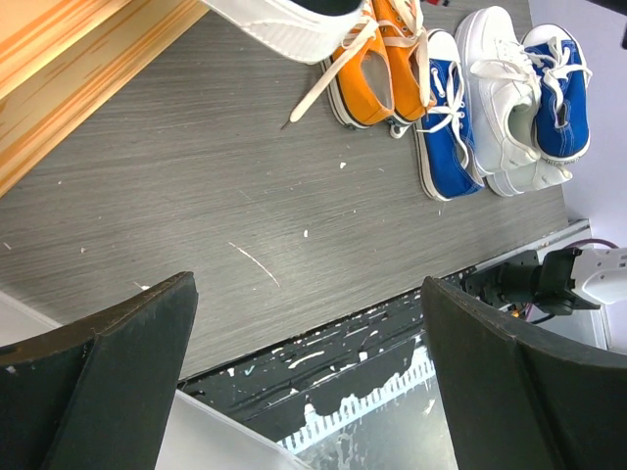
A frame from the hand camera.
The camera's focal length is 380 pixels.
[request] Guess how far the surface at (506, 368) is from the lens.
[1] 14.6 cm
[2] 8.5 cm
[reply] 2
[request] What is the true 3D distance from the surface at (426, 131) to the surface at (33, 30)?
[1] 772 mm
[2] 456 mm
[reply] 2
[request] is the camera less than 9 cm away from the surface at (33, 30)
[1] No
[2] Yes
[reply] 1
